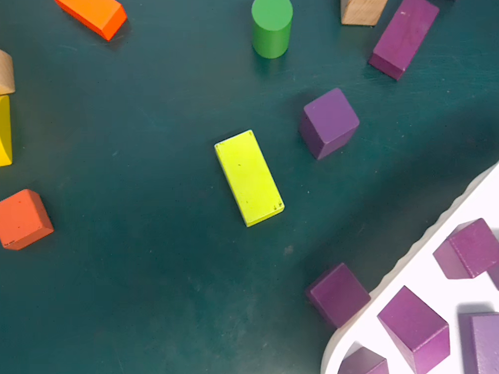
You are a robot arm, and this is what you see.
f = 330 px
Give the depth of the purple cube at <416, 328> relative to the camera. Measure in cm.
21.6 cm

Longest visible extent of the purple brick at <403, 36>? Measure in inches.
2.4 in

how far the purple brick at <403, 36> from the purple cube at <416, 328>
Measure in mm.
203 mm

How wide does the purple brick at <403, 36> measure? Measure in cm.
2.9 cm

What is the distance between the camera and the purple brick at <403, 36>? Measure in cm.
25.5 cm

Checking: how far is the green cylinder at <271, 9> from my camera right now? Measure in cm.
23.7 cm

